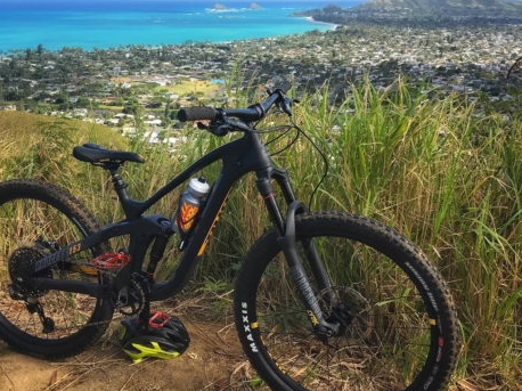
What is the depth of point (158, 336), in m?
2.807
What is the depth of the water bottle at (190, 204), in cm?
248.2
